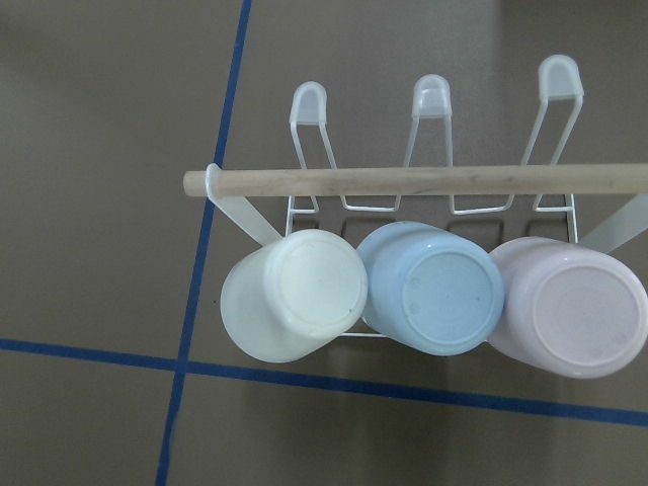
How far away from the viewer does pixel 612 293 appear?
0.670ft

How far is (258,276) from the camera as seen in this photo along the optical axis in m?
0.237

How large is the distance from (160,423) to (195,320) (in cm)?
8.9

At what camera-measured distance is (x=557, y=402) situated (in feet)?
1.123

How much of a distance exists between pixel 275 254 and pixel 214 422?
21.6 centimetres

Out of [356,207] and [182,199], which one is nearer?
[356,207]

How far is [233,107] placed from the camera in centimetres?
45.4

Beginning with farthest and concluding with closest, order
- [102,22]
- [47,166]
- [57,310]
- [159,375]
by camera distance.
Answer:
[102,22], [47,166], [57,310], [159,375]

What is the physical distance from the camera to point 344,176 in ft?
0.738

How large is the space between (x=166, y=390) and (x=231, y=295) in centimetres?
17.3

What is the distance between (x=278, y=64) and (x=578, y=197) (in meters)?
0.296

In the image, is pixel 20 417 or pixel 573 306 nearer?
pixel 573 306

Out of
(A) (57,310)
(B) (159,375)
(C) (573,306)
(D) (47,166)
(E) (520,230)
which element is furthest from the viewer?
(D) (47,166)

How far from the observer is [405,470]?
0.349 meters

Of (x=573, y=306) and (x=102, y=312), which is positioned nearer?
(x=573, y=306)

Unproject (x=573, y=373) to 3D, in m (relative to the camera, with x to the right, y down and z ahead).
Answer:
(0.110, 0.058, 0.206)

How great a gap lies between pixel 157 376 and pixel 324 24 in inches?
14.27

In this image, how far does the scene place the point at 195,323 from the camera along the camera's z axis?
0.407 m

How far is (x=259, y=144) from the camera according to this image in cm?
43.9

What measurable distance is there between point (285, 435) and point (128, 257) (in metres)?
0.215

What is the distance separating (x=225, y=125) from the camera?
451 mm

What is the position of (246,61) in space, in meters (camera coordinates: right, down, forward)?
(-0.078, -0.179, 0.465)

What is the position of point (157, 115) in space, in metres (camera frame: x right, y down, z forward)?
(-0.168, -0.125, 0.468)
